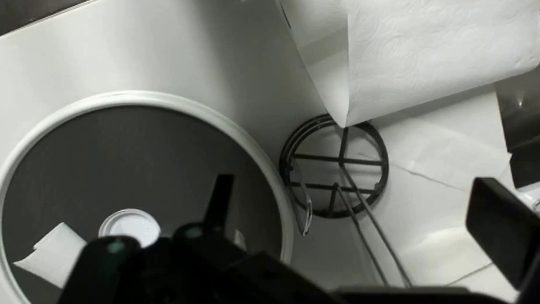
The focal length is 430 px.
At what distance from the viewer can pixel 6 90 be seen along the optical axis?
0.605 metres

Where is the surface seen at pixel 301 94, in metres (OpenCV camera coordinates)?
(0.046, -0.085, 0.633)

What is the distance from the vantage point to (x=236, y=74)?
24.35 inches

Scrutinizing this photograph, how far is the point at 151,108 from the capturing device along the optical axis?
0.604 metres

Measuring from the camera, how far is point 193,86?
61.9 cm

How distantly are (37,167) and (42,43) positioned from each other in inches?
6.88

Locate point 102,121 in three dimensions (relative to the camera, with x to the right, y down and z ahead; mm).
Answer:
(-235, -43, 608)

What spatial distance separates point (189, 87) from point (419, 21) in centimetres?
32.1

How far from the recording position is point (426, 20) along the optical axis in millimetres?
548

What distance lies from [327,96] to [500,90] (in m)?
0.443

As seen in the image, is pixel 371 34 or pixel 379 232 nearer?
pixel 371 34

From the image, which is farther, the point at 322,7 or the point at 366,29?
the point at 322,7

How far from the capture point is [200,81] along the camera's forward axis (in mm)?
618

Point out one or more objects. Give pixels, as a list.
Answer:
- wire stand [341, 159]

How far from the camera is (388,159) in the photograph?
67.2 cm

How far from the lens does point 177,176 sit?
25.14 inches

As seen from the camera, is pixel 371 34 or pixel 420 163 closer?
pixel 371 34

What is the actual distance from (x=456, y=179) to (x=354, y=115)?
0.731 ft
